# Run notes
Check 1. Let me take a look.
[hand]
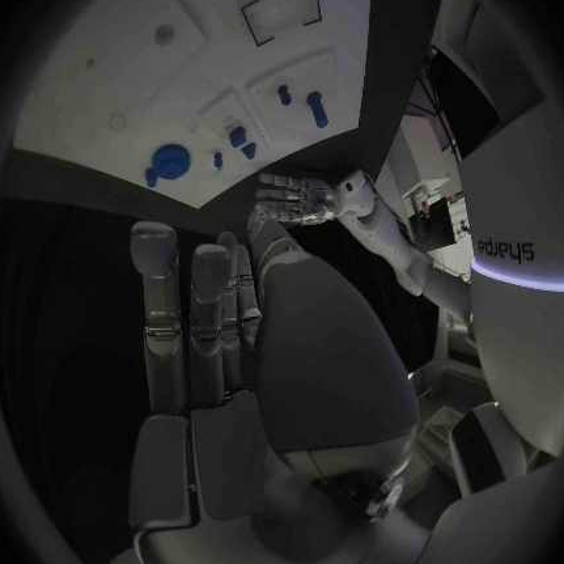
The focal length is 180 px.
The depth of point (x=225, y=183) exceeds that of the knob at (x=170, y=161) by 12.8 centimeters.
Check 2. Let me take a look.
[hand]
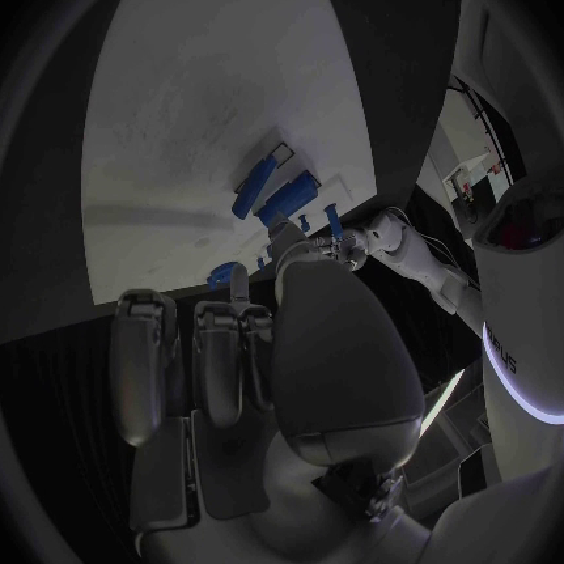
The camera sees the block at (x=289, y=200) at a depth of 15.1 centimeters.
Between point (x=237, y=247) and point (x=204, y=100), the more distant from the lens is point (x=237, y=247).
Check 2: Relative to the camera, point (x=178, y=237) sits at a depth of 16.3 centimeters.
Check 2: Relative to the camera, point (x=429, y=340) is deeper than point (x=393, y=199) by 62.6 centimeters.
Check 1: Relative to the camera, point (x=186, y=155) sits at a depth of 22.1 centimeters.
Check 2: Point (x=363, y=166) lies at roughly 19.6 centimeters from the camera.
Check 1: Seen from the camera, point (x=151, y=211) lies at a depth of 31.6 centimeters.
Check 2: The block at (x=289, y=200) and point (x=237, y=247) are 15.5 centimeters apart.
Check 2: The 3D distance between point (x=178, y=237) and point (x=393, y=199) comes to 45.6 centimeters.
